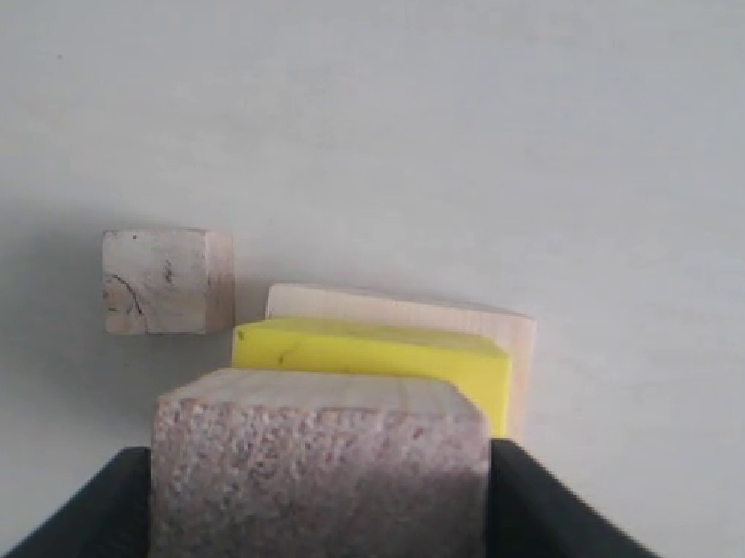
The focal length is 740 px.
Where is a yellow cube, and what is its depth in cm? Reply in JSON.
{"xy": [474, 364], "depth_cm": 15.4}
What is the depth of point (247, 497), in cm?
10.9
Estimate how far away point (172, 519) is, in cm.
11.0
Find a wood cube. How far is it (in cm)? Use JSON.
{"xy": [317, 498], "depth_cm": 10.3}
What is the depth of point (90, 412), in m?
0.32
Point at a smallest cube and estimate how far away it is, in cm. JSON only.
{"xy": [168, 277], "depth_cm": 27.5}
